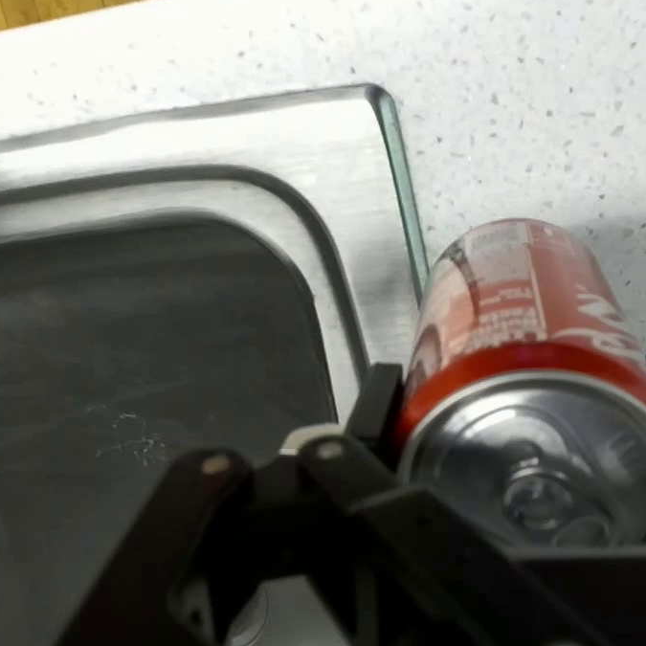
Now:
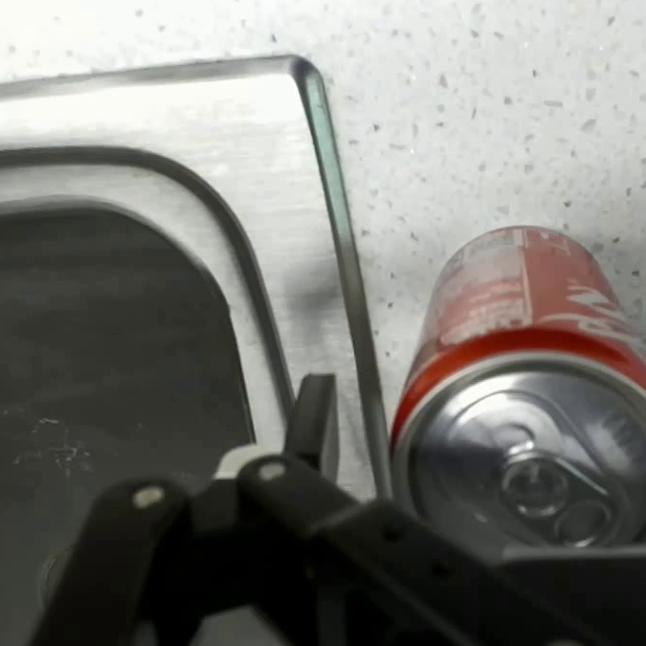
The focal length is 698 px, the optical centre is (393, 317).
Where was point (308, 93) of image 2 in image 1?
[382, 113]
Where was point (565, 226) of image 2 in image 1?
[600, 215]
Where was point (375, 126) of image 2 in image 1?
[438, 139]
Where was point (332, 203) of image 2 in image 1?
[403, 204]
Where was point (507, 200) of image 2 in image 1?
[551, 196]
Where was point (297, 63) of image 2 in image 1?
[372, 90]
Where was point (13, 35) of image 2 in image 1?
[135, 76]
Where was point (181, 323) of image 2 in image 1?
[248, 322]
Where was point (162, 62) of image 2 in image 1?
[259, 93]
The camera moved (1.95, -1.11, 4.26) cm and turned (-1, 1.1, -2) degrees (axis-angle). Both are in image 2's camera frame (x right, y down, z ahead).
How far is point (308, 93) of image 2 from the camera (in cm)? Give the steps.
Same point in image 1: (382, 113)
Lens distortion: small
Corrected for the turn = (382, 113) rotated by (1, -1.1, 2) degrees = (376, 99)
Parallax in x = 376 - 308 = 68 px
Pixels from centre = 376 - 393 = -17 px
Depth = (focal length * move right - pixels from centre * move ahead) / parallax = (698 * 1.95 - (-17) * 4.26) / 68 = (1361.1 - (-72.42)) / 68 = 1433.52 / 68 = 21.1 cm
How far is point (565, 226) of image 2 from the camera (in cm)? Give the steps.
Same point in image 1: (600, 215)
Lens distortion: small
Corrected for the turn = (600, 215) rotated by (1, -1.1, 2) degrees = (590, 210)
Parallax in x = 590 - 565 = 25 px
Pixels from centre = 590 - 393 = 197 px
Depth = (focal length * move right - pixels from centre * move ahead) / parallax = (698 * 1.95 - 197 * 4.26) / 25 = (1361.1 - 839.22) / 25 = 521.88 / 25 = 20.9 cm
